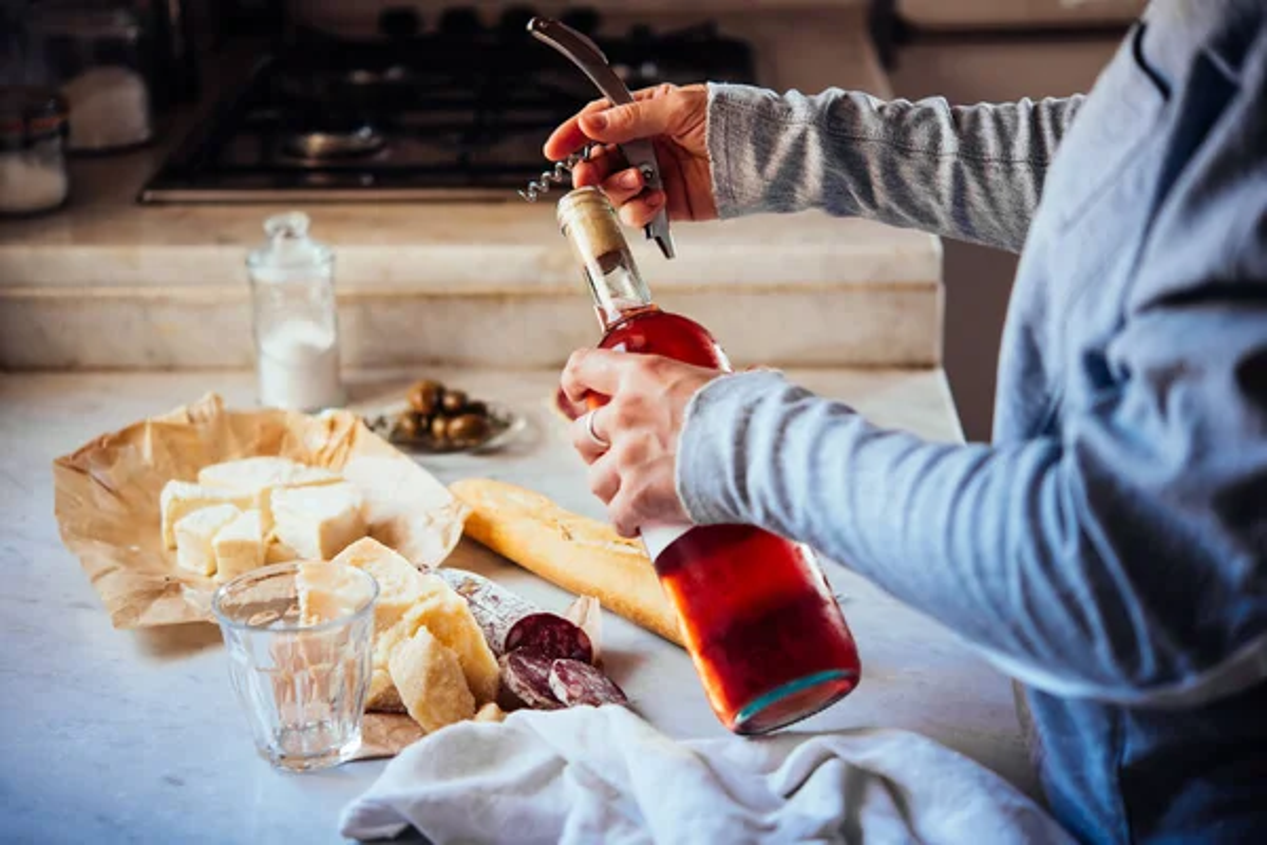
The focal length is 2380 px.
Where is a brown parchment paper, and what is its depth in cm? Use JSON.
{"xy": [218, 436], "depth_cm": 147.4}
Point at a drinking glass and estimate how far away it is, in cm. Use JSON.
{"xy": [298, 666], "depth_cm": 114.7}
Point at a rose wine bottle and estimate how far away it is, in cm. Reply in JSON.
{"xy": [719, 569], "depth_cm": 109.6}
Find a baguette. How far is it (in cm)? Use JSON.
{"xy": [569, 552], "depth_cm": 132.3}
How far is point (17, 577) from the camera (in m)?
1.336
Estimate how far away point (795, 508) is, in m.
0.990
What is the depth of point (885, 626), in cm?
128.4
